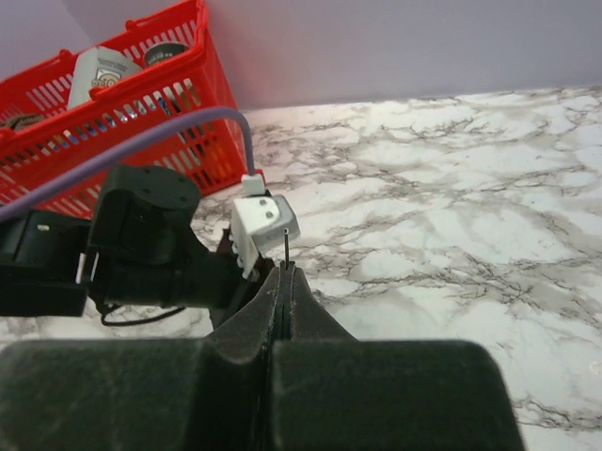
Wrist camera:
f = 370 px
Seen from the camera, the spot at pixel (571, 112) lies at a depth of 0.531 metres.
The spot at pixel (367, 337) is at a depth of 0.403 metres.
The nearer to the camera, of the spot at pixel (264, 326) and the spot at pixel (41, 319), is the spot at pixel (264, 326).
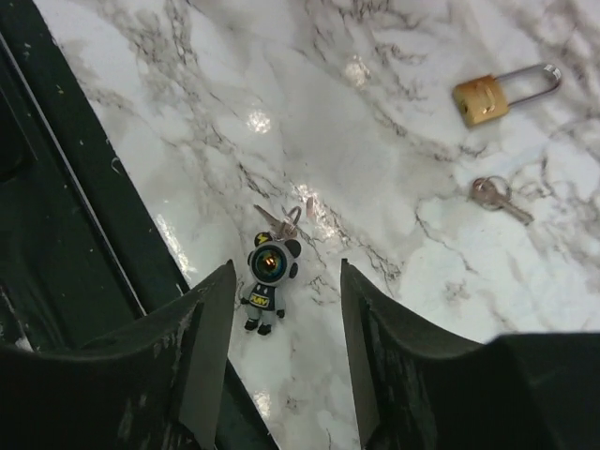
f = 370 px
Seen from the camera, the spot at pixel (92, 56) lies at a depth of 0.257 metres.
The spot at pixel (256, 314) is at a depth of 0.219 metres.
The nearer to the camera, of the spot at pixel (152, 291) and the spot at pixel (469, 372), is the spot at pixel (469, 372).
